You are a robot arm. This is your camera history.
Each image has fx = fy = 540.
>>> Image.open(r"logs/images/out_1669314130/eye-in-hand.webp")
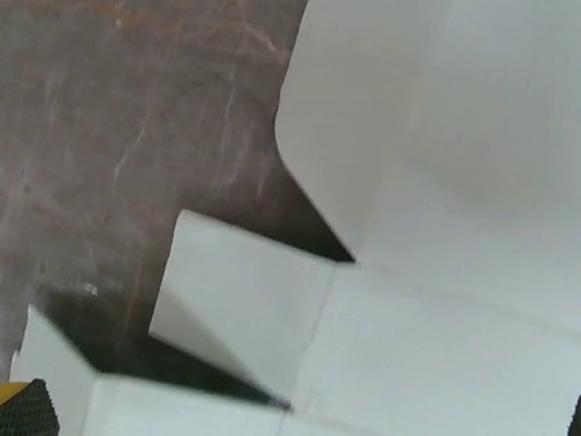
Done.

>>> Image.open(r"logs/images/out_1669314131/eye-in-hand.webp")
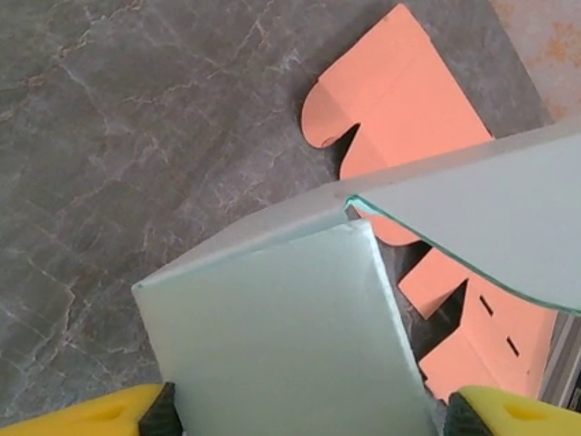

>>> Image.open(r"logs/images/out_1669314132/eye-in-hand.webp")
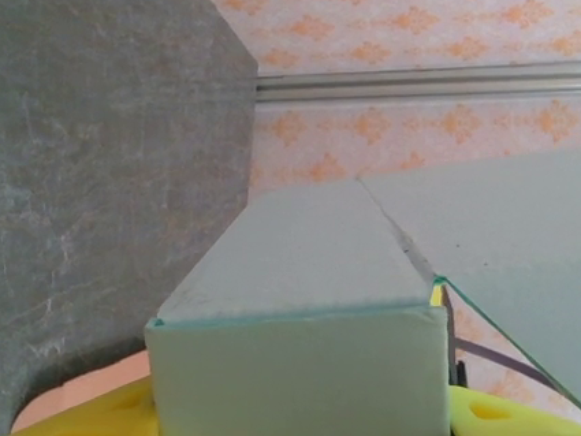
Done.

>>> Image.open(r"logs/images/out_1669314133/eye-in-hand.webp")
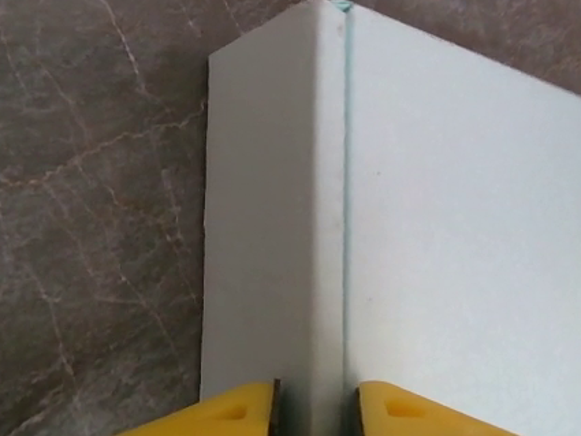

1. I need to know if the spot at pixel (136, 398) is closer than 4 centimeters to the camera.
No.
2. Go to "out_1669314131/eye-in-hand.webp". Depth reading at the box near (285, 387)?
About 8.7 centimeters.
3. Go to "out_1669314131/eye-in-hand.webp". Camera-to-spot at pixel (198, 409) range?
About 9.0 centimeters.
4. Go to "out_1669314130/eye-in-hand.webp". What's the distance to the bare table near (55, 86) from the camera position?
About 14.7 centimeters.
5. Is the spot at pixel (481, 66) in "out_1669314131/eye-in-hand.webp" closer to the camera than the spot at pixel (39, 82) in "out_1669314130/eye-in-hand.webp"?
No.
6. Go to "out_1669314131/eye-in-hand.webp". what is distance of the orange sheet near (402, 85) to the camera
About 40.8 centimeters.
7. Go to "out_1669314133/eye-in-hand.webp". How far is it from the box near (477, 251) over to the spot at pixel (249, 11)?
About 7.8 centimeters.
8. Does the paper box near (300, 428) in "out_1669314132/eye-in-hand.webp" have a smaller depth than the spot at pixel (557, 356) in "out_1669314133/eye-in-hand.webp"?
Yes.
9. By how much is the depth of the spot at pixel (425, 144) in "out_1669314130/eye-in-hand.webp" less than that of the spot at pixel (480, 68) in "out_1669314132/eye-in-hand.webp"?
57.0 centimeters.
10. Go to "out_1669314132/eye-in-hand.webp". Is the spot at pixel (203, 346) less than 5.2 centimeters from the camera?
No.
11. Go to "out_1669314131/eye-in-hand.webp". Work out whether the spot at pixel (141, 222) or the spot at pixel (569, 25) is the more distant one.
The spot at pixel (569, 25).
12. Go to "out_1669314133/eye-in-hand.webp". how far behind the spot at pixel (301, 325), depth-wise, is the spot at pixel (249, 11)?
About 3.9 centimeters.
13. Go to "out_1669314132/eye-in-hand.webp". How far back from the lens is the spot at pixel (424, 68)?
About 73.8 centimeters.
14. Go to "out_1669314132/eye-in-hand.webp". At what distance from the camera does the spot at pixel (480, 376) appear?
About 65.7 centimeters.
